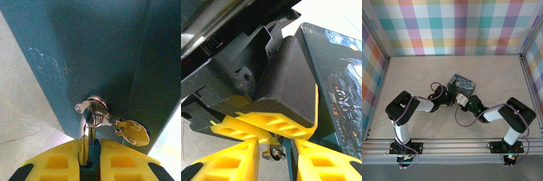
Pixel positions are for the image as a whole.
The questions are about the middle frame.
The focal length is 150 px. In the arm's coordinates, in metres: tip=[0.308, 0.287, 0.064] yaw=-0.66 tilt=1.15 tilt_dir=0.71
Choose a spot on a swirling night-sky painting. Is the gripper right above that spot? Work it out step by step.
Swirling night-sky painting: at (351, 97)
Spot straight below the gripper: (275, 146)
Error right in the picture: about 0.056 m
Error up in the picture: about 0.039 m
Picture right, in the arm's axes = (cos(yaw), sin(yaw)) = (cos(-0.66), sin(-0.66)) = (0.790, -0.613)
Picture up, in the arm's axes = (-sin(yaw), cos(yaw)) = (0.613, 0.790)
Move = error right * picture right + error up * picture up = 0.056 * (0.790, -0.613) + 0.039 * (0.613, 0.790) = (0.068, -0.004) m
Goal = tip + move = (0.308, 0.287) + (0.068, -0.004) = (0.376, 0.283) m
Distance to move = sqrt(0.068^2 + (-0.004)^2) = 0.068 m
Lined up (within 0.02 m)? 0.068 >= 0.02, so no
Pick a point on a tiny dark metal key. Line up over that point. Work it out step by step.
Tiny dark metal key: at (275, 151)
Spot straight below the gripper: (275, 146)
Error right in the picture: about 0.000 m
Error up in the picture: about -0.002 m
Picture right, in the arm's axes = (cos(yaw), sin(yaw)) = (cos(-0.66), sin(-0.66)) = (0.790, -0.613)
Picture up, in the arm's axes = (-sin(yaw), cos(yaw)) = (0.613, 0.790)
Move = error right * picture right + error up * picture up = 0.000 * (0.790, -0.613) + (-0.002) * (0.613, 0.790) = (-0.001, -0.002) m
Goal = tip + move = (0.308, 0.287) + (-0.001, -0.002) = (0.307, 0.285) m
Distance to move = sqrt((-0.001)^2 + (-0.002)^2) = 0.002 m
Already lined up (within 0.02 m)? 0.002 < 0.02, so yes
